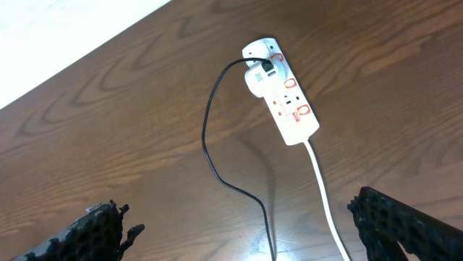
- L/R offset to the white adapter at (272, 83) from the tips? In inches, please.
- About 2.8 in to the right.
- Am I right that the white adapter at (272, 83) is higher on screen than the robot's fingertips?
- Yes.
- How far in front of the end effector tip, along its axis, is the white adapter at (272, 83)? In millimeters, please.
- About 325 mm.
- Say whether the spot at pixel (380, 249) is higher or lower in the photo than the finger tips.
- The spot at pixel (380, 249) is lower in the photo.
